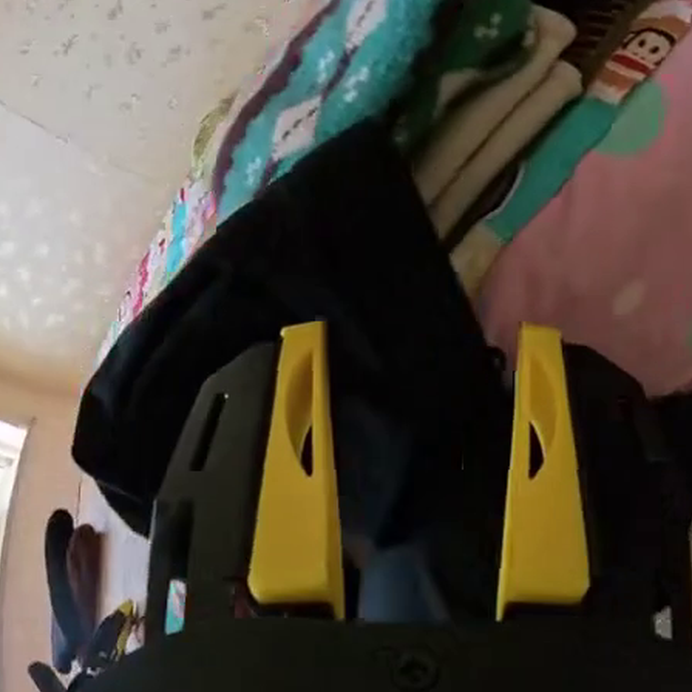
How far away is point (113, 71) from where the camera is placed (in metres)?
1.269

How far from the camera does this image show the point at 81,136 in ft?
4.598

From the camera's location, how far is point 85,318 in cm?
194.2

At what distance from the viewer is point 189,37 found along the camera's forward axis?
1.249m

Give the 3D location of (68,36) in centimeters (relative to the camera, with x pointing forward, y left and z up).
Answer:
(112.8, 101.9, 105.7)

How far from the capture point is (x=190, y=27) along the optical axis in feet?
4.014

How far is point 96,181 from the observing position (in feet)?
5.045

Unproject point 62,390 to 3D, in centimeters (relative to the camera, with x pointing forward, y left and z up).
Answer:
(219.0, 161.2, -24.8)

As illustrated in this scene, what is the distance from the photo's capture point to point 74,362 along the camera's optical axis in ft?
6.858

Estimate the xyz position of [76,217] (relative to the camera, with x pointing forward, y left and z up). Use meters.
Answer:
(1.617, 1.155, 0.528)

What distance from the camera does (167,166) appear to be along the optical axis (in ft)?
5.127

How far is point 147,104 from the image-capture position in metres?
1.384

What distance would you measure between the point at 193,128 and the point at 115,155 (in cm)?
33.5
